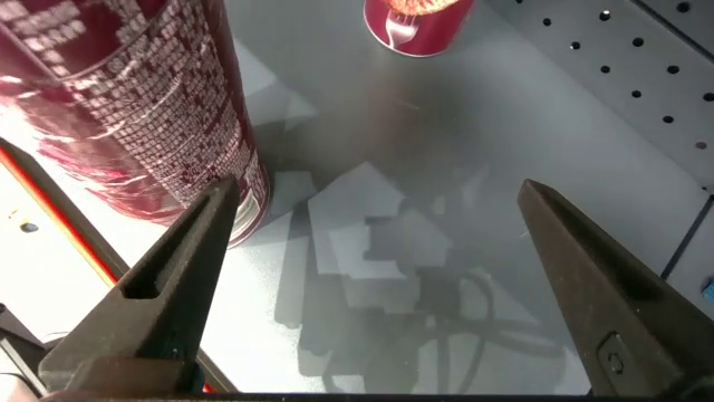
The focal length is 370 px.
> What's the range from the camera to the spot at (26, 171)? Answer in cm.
That's 19.7cm.
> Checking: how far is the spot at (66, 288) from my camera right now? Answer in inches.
It's about 7.3in away.
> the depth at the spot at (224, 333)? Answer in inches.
Around 7.2in.
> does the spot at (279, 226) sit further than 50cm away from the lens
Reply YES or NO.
NO
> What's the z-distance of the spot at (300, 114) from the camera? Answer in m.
Around 0.228m.
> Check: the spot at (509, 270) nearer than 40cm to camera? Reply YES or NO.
YES
